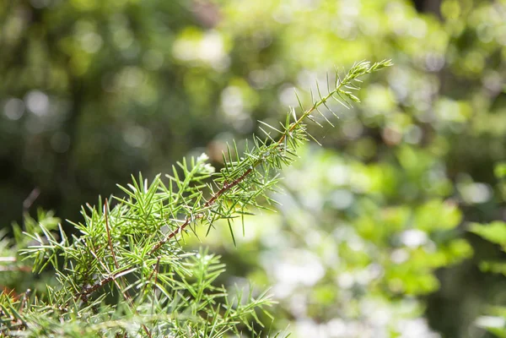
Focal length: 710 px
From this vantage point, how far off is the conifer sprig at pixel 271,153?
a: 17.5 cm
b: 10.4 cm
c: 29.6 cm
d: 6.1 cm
c
